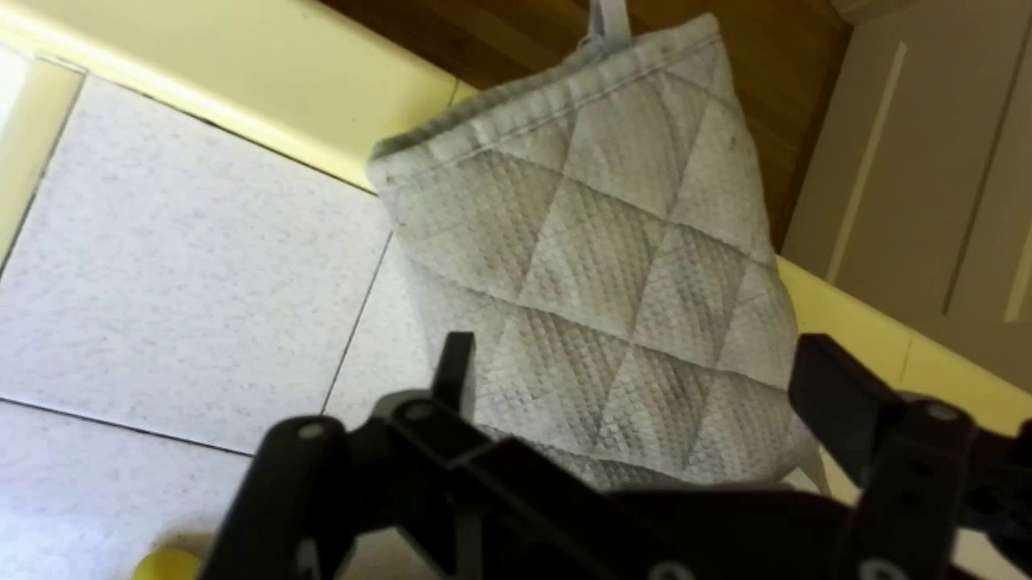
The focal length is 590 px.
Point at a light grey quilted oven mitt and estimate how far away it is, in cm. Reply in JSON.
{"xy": [597, 242], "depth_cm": 21.1}
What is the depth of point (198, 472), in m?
0.211
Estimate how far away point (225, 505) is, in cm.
21.6
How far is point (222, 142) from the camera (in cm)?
20.5
